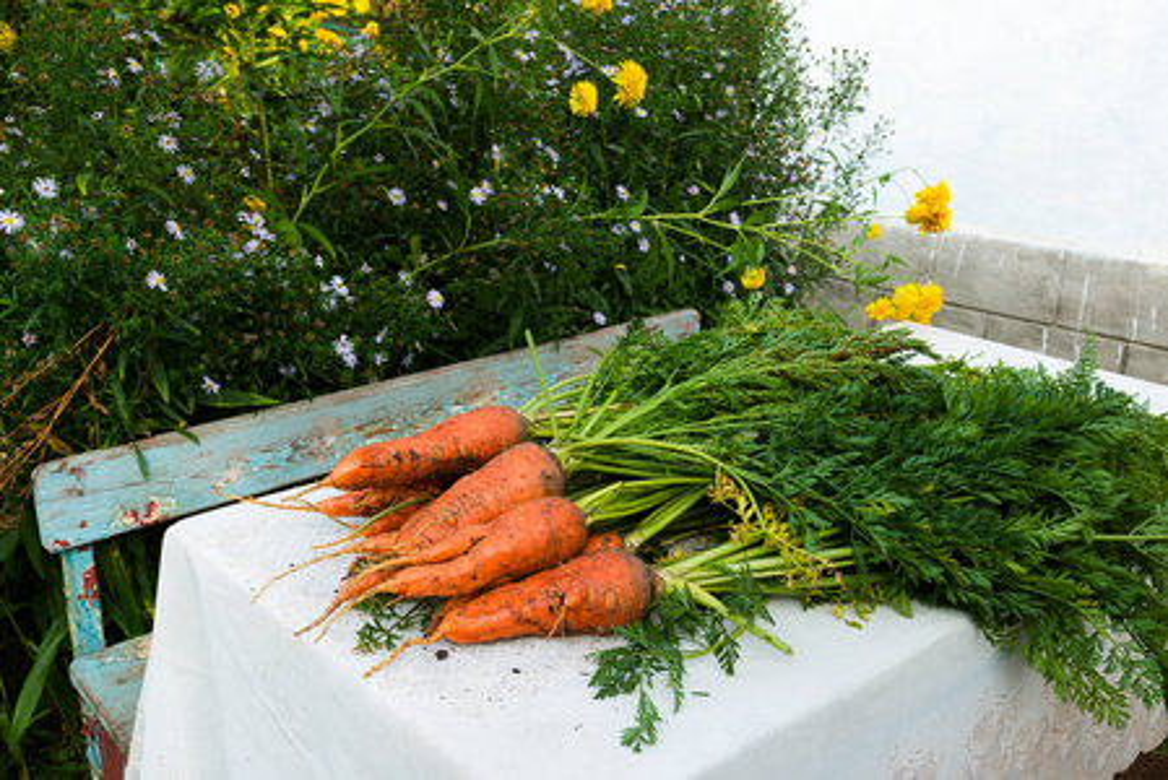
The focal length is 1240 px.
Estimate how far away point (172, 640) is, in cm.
82.8
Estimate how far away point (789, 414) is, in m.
0.805
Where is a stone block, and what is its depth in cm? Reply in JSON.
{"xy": [1000, 276], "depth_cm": 203.6}
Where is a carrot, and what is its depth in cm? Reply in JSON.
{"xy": [464, 505], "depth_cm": 77.1}
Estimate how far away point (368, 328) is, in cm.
119.0
